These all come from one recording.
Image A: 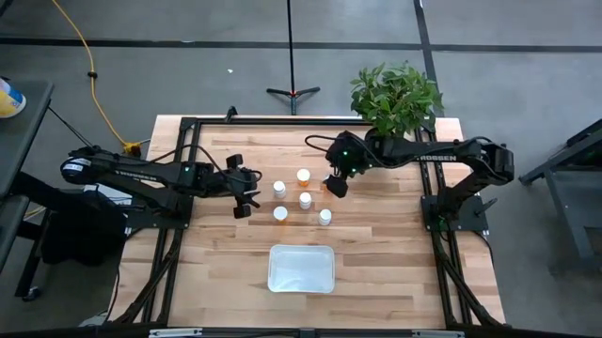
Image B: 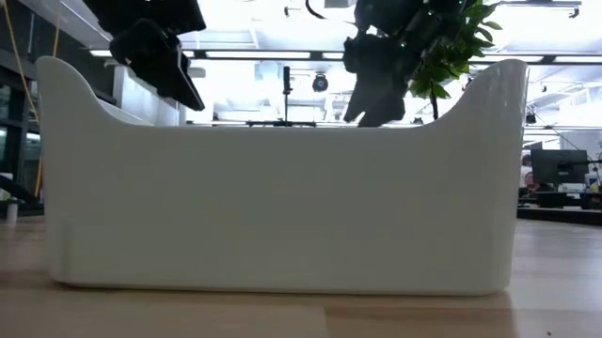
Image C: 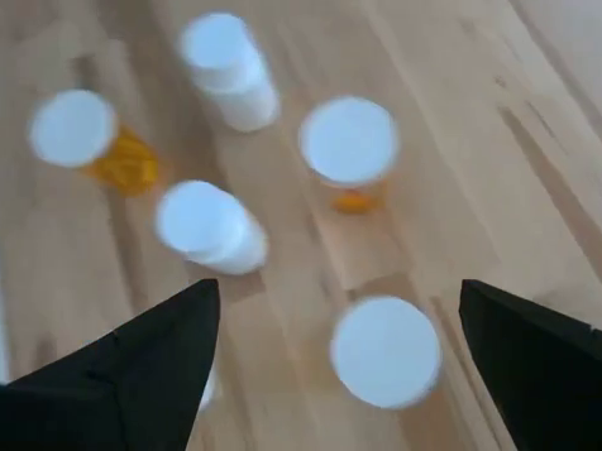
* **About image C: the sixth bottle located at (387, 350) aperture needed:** 5 cm
